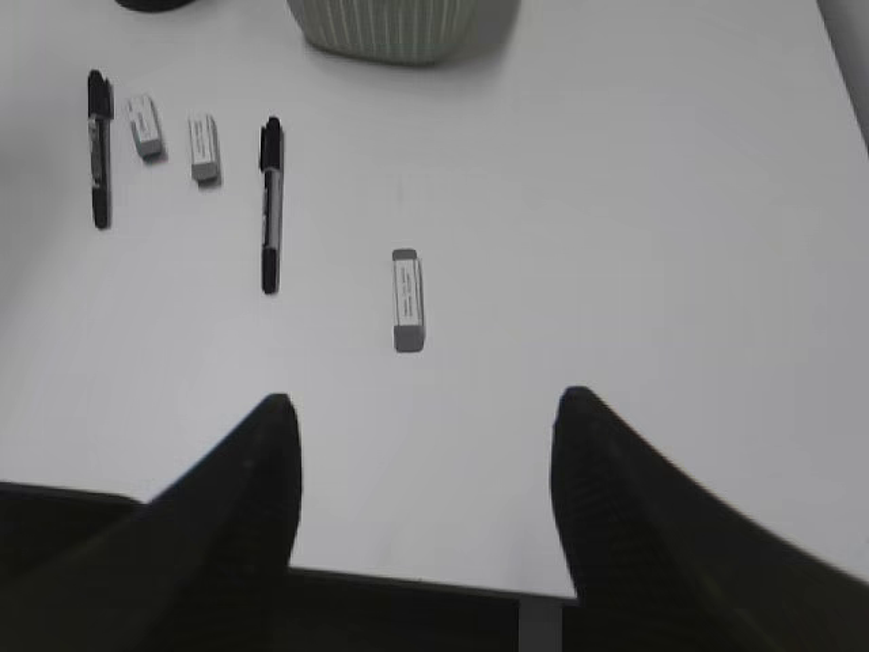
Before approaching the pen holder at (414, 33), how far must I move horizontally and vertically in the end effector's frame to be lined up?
The gripper should go 3 millimetres left and 50 millimetres up.

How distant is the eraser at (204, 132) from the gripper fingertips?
My estimate: 389 millimetres.

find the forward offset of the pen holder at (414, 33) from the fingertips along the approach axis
About 409 millimetres.

